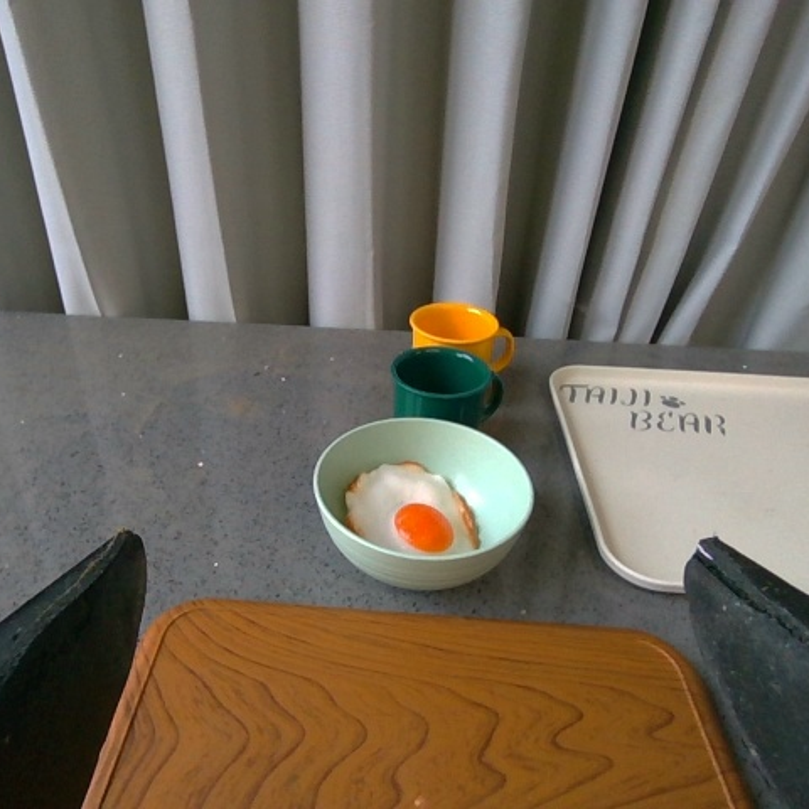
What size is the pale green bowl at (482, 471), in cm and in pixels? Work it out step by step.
Actual size ≈ 12.3 cm
Edge pixels: (317, 503), (531, 503)
Apparent size = 531 − 317 = 214 px
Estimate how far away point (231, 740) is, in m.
0.306
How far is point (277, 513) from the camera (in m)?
0.457
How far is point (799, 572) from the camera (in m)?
0.413
